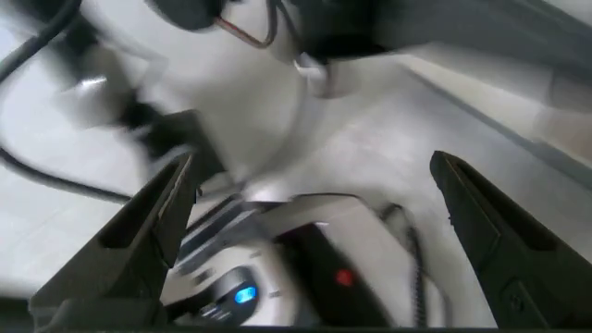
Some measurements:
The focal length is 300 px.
Depth of point (372, 189) from the viewer?
Answer:
Depth: 866 mm.
What's the distance from my viewpoint to point (351, 315)?
Answer:
584 mm from the camera.
Based on this photo, what's the distance between point (363, 135) and point (437, 141)?
Answer:
219 mm or so.
